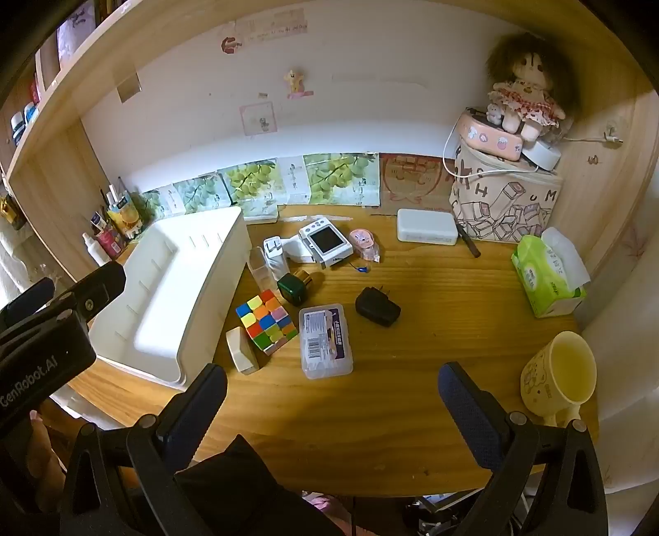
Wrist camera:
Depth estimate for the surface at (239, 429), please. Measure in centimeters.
It's about 28.2 cm away.
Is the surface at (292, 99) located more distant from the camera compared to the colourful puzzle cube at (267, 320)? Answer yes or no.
Yes.
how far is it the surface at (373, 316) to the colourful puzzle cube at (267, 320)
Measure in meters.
Roughly 0.144 m.
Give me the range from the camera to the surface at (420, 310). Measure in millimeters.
363 mm or so.
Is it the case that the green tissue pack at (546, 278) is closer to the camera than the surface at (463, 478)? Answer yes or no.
No.
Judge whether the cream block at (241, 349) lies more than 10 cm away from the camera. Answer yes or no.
Yes.
